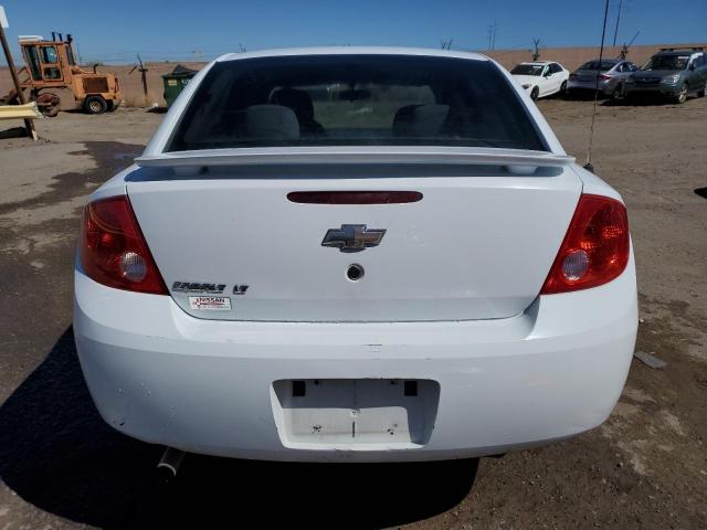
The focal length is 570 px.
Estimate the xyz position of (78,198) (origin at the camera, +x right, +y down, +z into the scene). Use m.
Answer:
(-3.50, -0.85, 7.26)

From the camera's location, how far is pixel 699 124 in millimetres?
14688

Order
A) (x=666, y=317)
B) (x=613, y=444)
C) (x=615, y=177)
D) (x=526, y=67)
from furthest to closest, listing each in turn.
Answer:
(x=526, y=67)
(x=615, y=177)
(x=666, y=317)
(x=613, y=444)

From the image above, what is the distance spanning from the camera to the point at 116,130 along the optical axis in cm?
1688

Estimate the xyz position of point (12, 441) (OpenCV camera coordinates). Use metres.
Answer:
(-1.54, 0.80, 2.57)

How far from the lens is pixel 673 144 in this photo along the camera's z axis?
1151 cm

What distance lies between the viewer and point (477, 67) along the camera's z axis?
2783 millimetres

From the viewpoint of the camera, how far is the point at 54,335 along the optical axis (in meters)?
3.59

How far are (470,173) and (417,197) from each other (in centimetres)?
19

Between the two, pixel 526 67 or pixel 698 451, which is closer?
pixel 698 451

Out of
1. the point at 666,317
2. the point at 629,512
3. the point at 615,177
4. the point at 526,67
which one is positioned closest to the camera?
the point at 629,512

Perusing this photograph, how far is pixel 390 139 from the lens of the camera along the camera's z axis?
215 centimetres

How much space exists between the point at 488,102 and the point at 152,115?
22.1 m

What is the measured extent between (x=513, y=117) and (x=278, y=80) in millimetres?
1092

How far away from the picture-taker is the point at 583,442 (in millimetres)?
2555

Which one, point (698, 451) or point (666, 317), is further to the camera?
point (666, 317)

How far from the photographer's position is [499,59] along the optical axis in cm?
4616

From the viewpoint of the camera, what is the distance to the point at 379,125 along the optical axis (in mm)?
2615

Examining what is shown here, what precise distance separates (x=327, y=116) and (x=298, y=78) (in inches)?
9.1

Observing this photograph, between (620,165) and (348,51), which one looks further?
(620,165)

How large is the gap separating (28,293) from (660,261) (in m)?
5.06

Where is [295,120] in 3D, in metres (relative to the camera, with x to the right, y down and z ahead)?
(-0.24, -0.59, 2.35)

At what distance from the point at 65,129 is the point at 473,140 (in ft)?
58.3
